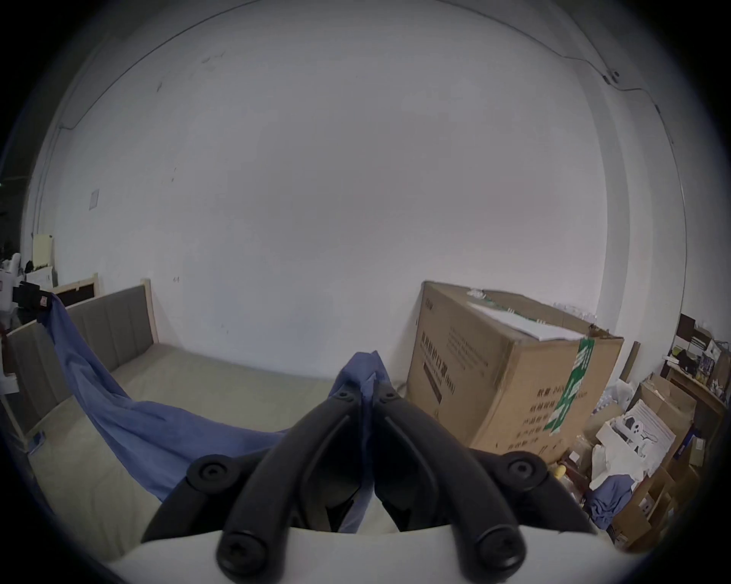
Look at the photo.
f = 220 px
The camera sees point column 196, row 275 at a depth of 0.870 m.
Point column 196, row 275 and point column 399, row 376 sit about 1.129 m from each other.
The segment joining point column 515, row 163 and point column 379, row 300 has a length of 0.963 m.
